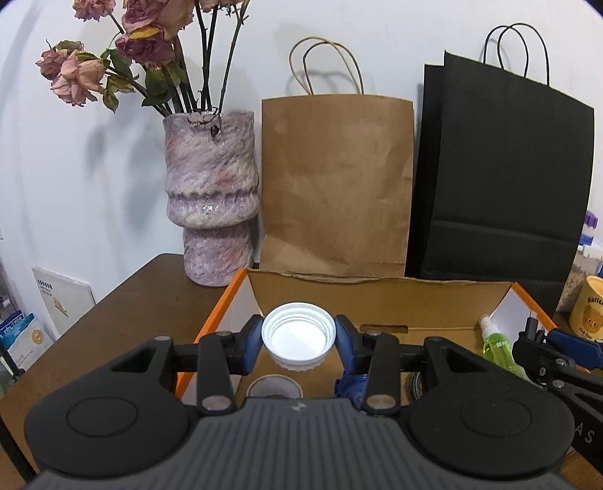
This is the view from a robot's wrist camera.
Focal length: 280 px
If a sheet slid horizontally across the camera's lens and covered the white screw cap located at (299, 339) before the green spray bottle located at (498, 347), which side did it come in from, right or left?
Answer: left
Suppose one were moved onto the camera's line of sight to the other, both keeping their distances. Which of the green spray bottle located at (498, 347) or the white screw cap located at (299, 339) would be blocked?
Answer: the green spray bottle
If the white screw cap located at (299, 339) and the green spray bottle located at (498, 347) swapped places, which one would move leftward in the picture, the white screw cap located at (299, 339) or the green spray bottle located at (498, 347)?
Answer: the green spray bottle
